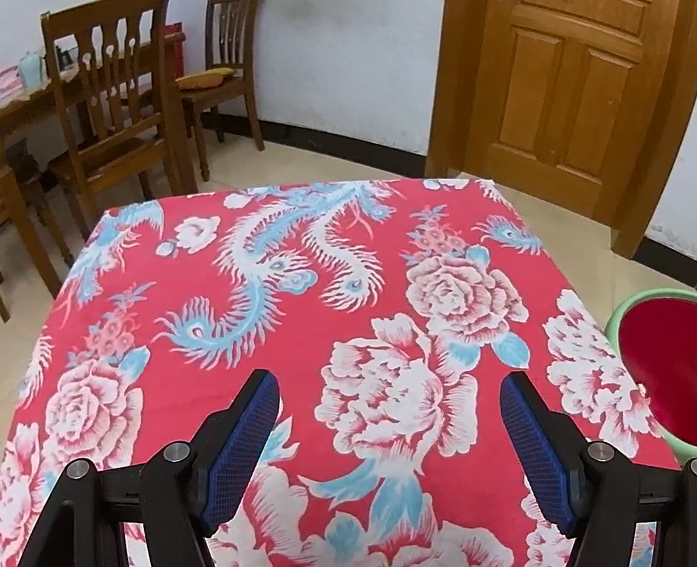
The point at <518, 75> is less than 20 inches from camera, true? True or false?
False.
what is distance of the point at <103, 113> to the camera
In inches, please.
34.5 inches.
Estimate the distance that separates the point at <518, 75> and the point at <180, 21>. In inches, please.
78.4 inches.
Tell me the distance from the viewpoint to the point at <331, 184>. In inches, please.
19.6 inches.
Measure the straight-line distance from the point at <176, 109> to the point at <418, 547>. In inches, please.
58.1 inches.
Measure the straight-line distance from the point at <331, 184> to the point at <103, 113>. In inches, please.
35.6 inches.
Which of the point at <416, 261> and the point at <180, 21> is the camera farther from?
The point at <180, 21>.
